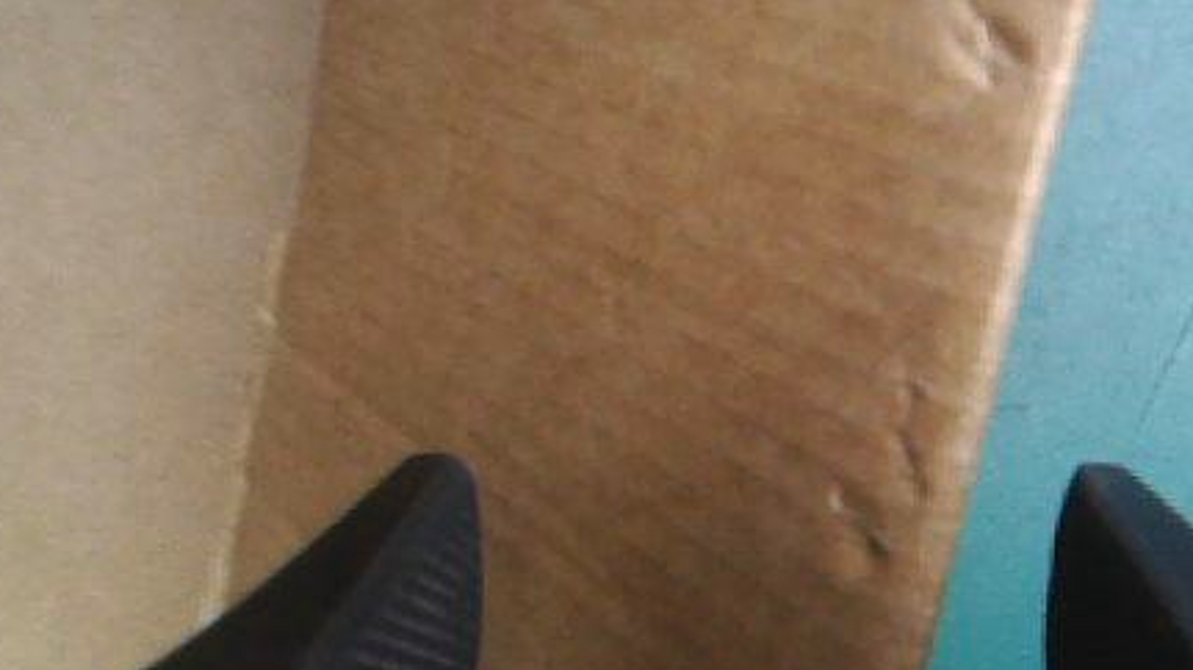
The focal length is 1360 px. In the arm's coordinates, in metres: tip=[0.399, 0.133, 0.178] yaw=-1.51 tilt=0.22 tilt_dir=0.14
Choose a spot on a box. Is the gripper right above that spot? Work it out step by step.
Box: pixel (585, 186)
Going straight down, the gripper lands at: (768, 557)
Error right in the picture ~ -0.020 m
Error up in the picture ~ 0.030 m
Picture right, in the arm's axes = (cos(yaw), sin(yaw)) = (cos(-1.51), sin(-1.51)) = (0.061, -0.998)
Picture up, in the arm's axes = (-sin(yaw), cos(yaw)) = (0.998, 0.061)
Move = error right * picture right + error up * picture up = -0.020 * (0.061, -0.998) + 0.030 * (0.998, 0.061) = (0.029, 0.022) m
Goal = tip + move = (0.399, 0.133) + (0.029, 0.022) = (0.428, 0.155) m
Length of the move = sqrt(0.029**2 + 0.022**2) = 0.036 m
Lined up (within 0.02 m)? 0.036 >= 0.02, so no
